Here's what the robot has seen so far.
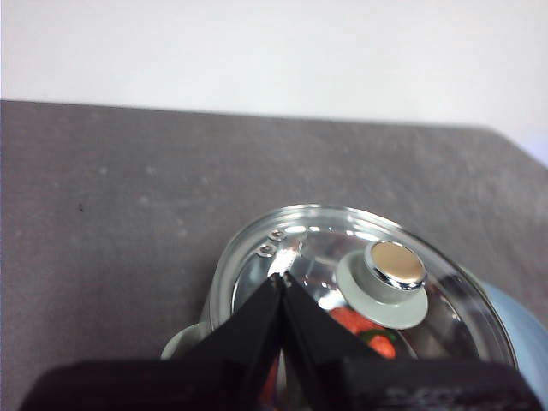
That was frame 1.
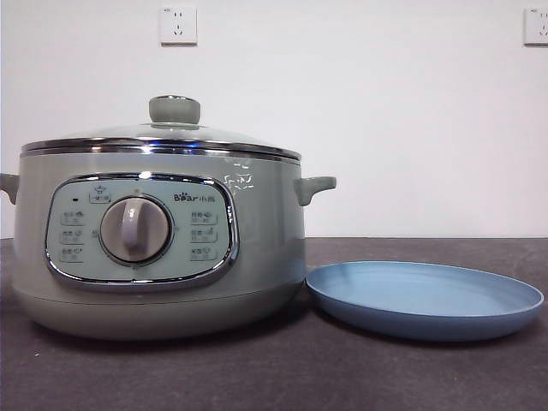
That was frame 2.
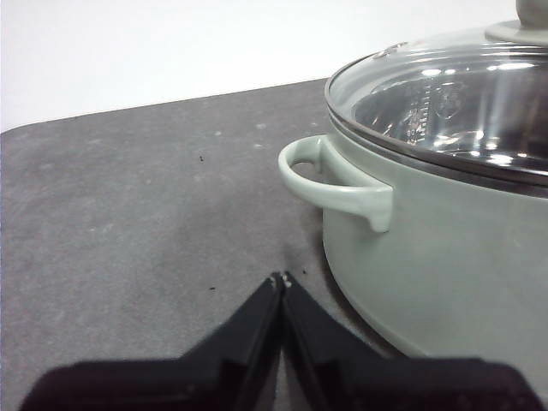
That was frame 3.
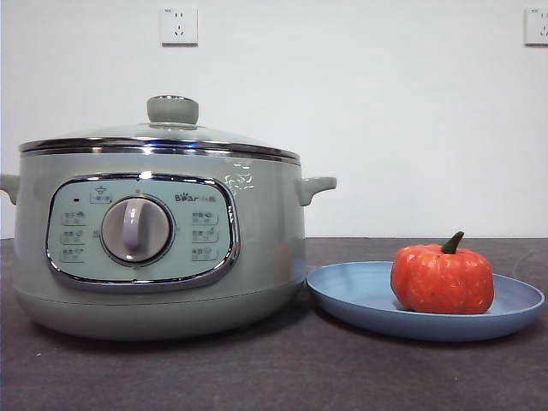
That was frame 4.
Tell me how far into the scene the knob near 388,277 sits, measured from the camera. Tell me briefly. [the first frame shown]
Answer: It's 259mm away.
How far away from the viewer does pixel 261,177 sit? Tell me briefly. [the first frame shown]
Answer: Pixel 261,177 sits about 650mm away.
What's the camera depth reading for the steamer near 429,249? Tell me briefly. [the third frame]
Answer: Approximately 177mm.
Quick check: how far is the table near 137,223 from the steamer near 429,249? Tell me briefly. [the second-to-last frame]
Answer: ~309mm
